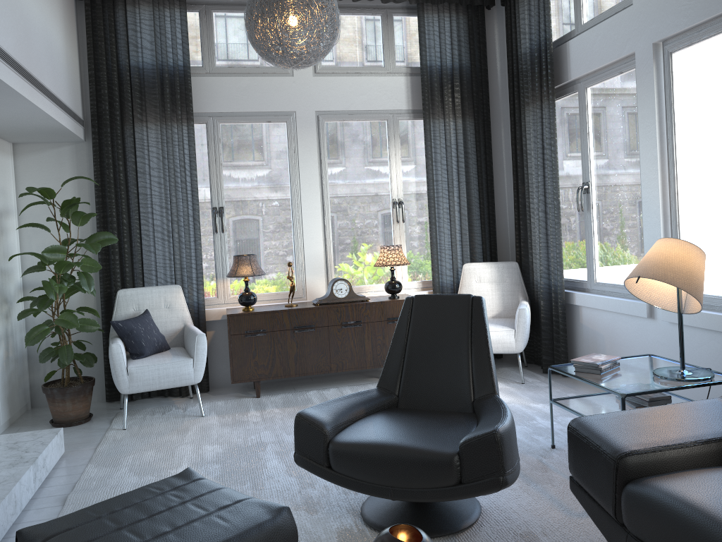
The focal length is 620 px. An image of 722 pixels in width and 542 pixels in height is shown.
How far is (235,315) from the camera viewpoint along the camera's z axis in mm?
4302

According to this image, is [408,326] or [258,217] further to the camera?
[258,217]

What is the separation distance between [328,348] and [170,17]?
2.65 m

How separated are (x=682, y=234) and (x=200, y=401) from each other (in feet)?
10.0

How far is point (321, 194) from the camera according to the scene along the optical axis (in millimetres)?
4926

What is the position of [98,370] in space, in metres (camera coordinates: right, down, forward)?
(-1.92, 0.91, 4.57)

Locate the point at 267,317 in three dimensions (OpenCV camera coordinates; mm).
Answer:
(-650, 496, 4346)

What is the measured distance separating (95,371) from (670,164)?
13.3 ft

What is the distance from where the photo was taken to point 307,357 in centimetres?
441

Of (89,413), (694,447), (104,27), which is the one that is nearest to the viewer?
(694,447)

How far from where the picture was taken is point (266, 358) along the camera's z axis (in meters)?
4.35

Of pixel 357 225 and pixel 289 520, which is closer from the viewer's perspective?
pixel 289 520

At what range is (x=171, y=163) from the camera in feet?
14.8

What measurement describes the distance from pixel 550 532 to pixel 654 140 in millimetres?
2303

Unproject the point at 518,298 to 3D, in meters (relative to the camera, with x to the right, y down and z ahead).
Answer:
(1.22, 0.40, 4.83)

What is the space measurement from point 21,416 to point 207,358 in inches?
50.5

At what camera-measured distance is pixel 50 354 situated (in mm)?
3951

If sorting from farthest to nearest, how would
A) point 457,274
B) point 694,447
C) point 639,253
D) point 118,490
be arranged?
point 457,274 → point 639,253 → point 118,490 → point 694,447

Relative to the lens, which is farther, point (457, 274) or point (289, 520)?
point (457, 274)

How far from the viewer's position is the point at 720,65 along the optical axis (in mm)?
3135

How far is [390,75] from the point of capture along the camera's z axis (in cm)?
504

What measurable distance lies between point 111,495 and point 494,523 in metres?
1.69

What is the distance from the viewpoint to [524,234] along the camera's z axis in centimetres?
490
